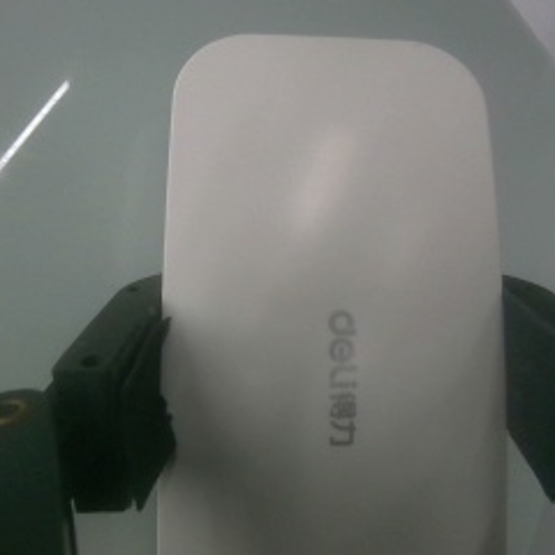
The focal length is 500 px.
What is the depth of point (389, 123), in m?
0.088
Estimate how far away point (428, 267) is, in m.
0.085
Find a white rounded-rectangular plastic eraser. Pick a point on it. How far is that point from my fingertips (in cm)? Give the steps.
Where the fingertips would meet: at (322, 311), depth ≈ 11.4 cm
White rounded-rectangular plastic eraser: at (336, 361), depth ≈ 8.1 cm
Forward = object depth - fingertip depth = 8.1 - 11.4 = -3.3 cm
Right of the fingertips ≈ -0.1 cm
Down from the fingertips ≈ 0.6 cm
Straight-line distance = √(forward² + right² + down²) = √((-3.3)² + (-0.1)² + 0.6²) = 3.4 cm
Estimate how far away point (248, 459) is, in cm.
7.9
